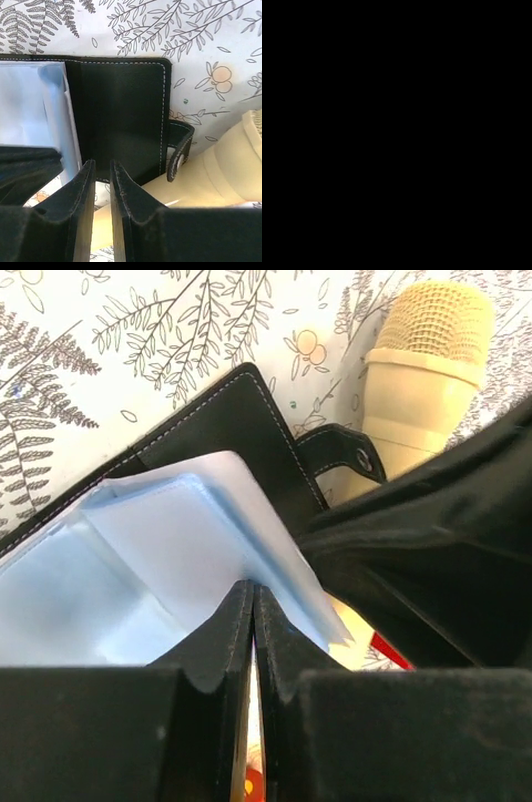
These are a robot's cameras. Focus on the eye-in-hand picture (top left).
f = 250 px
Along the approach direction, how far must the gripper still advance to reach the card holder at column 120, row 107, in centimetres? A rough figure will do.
4 centimetres
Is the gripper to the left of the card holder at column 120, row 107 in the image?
yes
